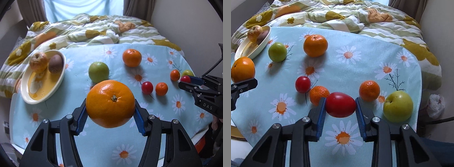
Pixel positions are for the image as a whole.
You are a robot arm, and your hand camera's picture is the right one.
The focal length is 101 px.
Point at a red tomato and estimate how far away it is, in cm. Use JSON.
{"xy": [340, 105], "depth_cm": 10.1}
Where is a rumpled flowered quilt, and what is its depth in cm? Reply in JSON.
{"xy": [339, 10], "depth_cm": 76.0}
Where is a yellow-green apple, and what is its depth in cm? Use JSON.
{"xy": [398, 107], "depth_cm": 12.7}
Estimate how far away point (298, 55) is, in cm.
24.4
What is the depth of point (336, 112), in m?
0.102
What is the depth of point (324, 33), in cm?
28.8
